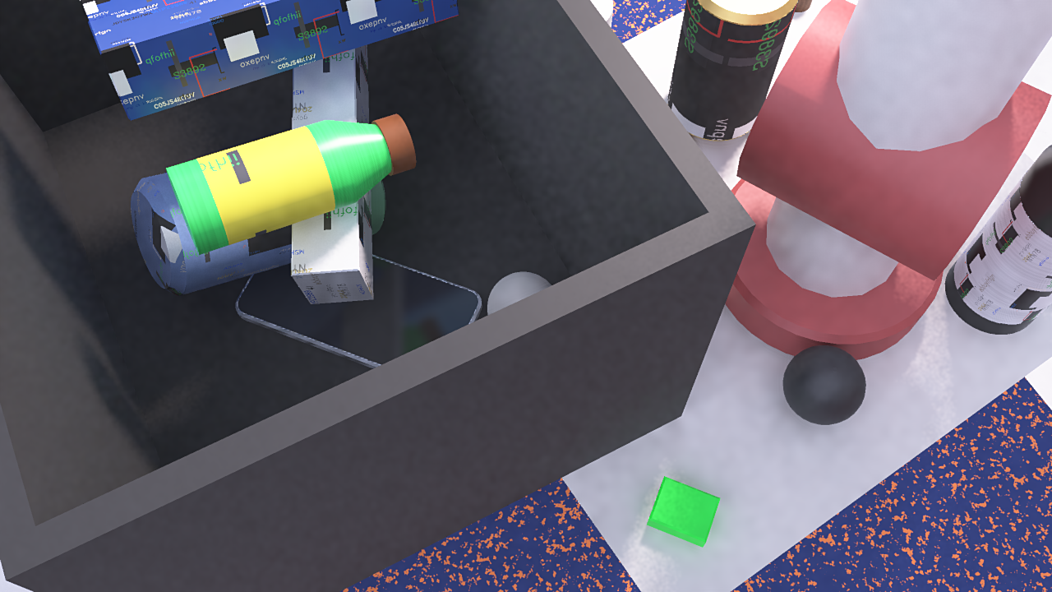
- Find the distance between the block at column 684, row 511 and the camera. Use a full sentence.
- The range from the camera to the block at column 684, row 511 is 54.0 centimeters.
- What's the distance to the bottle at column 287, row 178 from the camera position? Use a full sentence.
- The depth at the bottle at column 287, row 178 is 47.3 centimeters.
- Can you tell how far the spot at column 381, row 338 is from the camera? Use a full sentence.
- The depth at the spot at column 381, row 338 is 59.4 centimeters.
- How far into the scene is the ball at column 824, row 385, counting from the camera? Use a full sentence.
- The ball at column 824, row 385 sits 54.2 centimeters from the camera.
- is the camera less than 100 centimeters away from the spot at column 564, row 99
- Yes.
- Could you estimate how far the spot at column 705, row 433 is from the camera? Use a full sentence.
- The spot at column 705, row 433 sits 57.6 centimeters from the camera.
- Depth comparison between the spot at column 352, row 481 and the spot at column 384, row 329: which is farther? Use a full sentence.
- Given the spot at column 352, row 481 and the spot at column 384, row 329, the farther one from the lens is the spot at column 384, row 329.
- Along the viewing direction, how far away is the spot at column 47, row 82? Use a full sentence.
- The camera sees the spot at column 47, row 82 at a depth of 64.6 centimeters.
